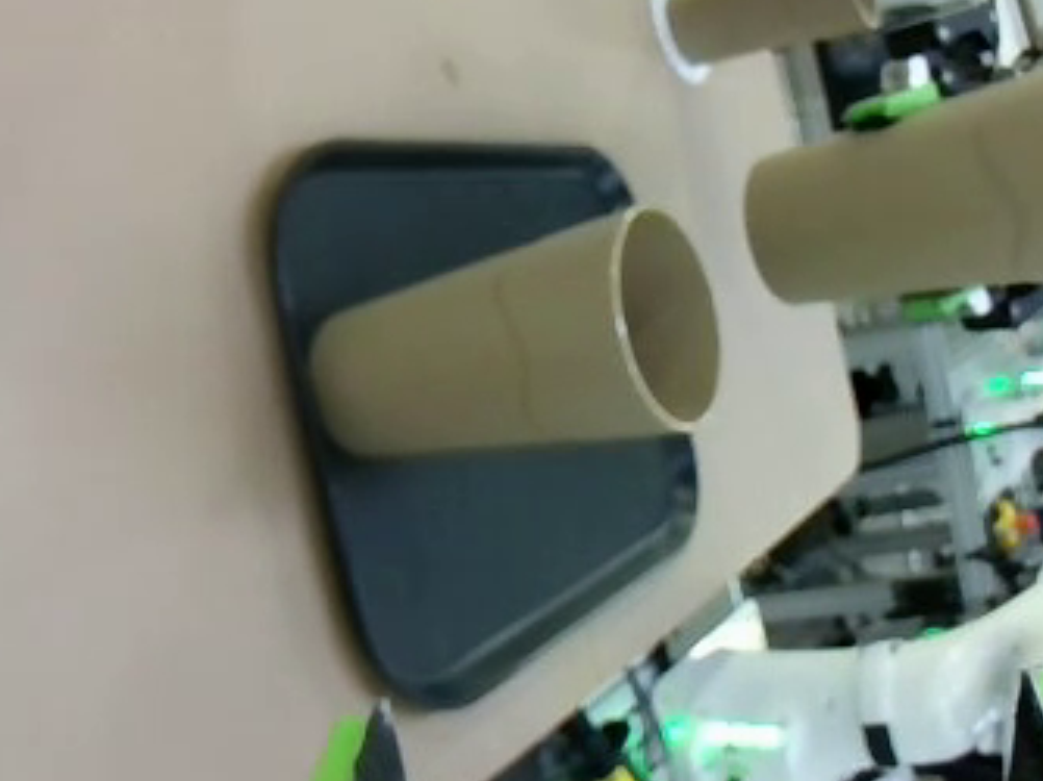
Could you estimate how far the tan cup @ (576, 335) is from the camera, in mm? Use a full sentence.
The estimated depth of the tan cup @ (576, 335) from the camera is 392 mm.
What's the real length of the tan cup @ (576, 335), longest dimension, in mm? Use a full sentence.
The length of the tan cup @ (576, 335) is about 170 mm.
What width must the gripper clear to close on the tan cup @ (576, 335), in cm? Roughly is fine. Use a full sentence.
To fit around the tan cup @ (576, 335), the fingers should spread 7 cm.
